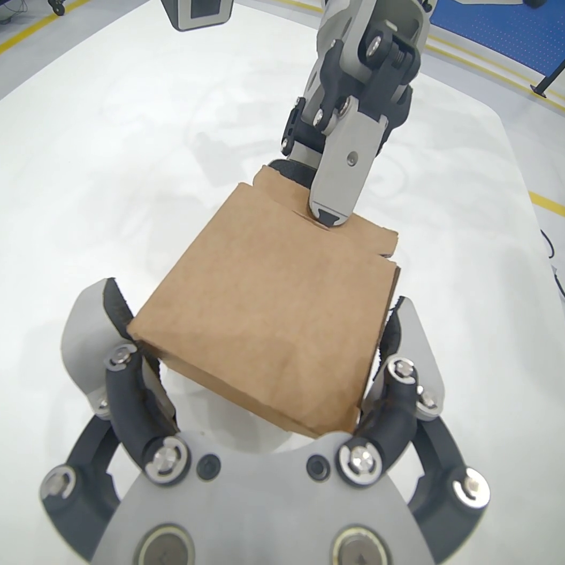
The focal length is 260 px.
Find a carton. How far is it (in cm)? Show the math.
Pixel: (272, 305)
Edge pixels: (187, 249), (374, 349)
Size in the image = sqrt((374 - 187)**2 + (349 - 249)**2) = 212 px
Physical size ~ 8.1 cm
Distance = focal length * physical size / size in the image = 260 * 8.1 / 212 = 9.9 cm
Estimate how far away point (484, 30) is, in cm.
187.9
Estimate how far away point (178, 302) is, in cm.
8.8
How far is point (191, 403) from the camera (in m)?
0.145
